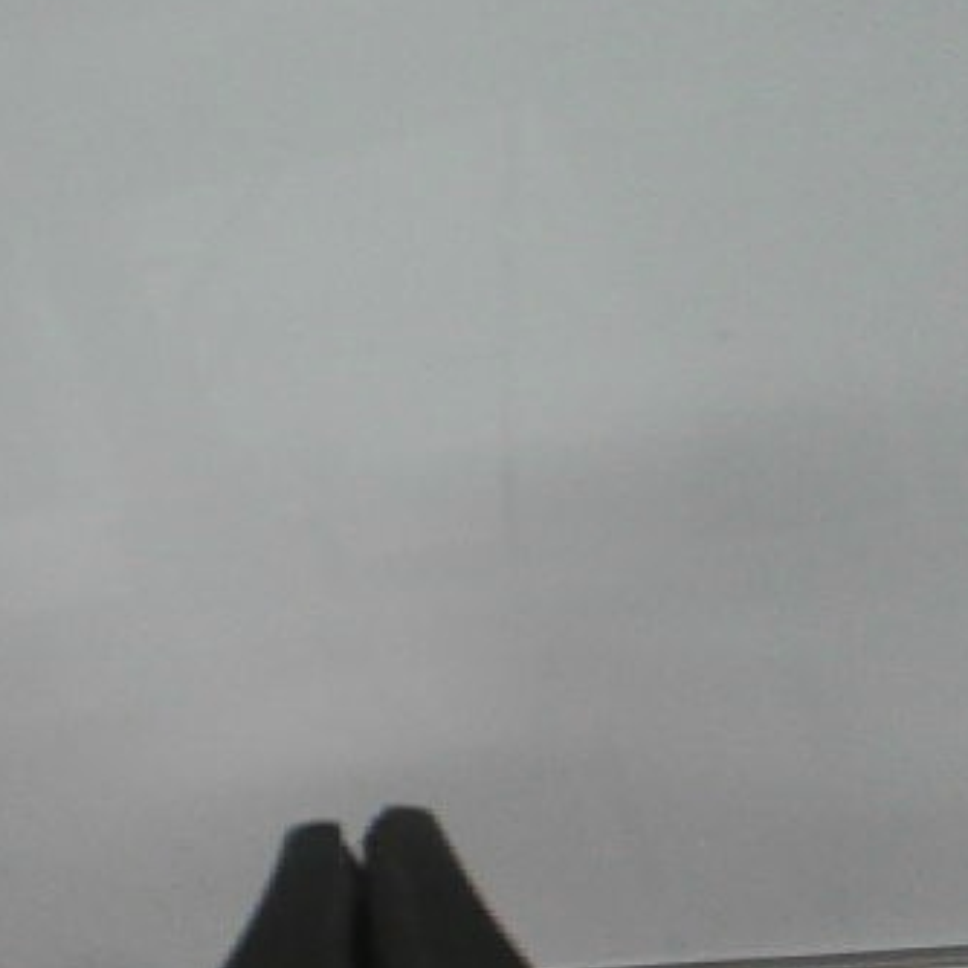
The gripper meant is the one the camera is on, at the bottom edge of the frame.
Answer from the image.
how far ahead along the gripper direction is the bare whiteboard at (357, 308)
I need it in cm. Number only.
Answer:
12.9
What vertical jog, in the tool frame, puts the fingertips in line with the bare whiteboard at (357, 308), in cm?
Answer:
2.5 up
